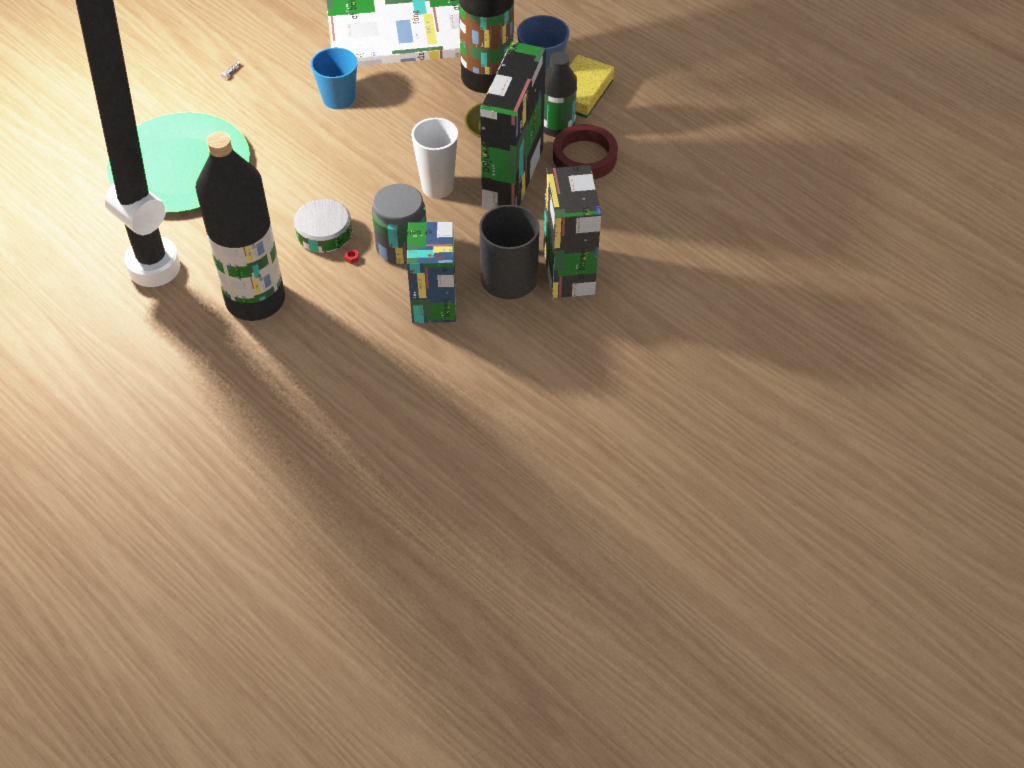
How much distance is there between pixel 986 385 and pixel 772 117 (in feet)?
1.947

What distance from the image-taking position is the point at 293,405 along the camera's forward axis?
1.854 meters

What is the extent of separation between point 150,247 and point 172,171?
0.230 m

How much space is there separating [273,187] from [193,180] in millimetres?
126

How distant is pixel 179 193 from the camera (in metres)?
2.089

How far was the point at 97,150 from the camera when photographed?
215.1 centimetres

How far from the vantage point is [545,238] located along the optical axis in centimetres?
198.3

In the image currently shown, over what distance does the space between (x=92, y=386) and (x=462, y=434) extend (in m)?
0.522

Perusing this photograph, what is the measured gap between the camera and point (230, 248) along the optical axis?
71.64 inches

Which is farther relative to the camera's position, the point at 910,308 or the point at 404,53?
the point at 404,53

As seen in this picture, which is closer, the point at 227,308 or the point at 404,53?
the point at 227,308

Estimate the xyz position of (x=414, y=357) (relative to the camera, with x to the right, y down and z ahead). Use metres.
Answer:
(-0.138, -0.037, 1.904)

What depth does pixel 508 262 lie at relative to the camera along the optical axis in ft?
6.247

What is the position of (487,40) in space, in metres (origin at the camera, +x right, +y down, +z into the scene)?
(-0.039, -0.547, 2.147)

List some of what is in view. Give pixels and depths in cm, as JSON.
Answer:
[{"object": "book", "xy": [395, 29], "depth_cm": 230.4}, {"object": "sponge", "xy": [590, 83], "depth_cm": 220.5}]

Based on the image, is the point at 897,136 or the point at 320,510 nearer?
the point at 320,510

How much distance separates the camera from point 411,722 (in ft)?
5.188

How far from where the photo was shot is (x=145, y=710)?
1589 mm
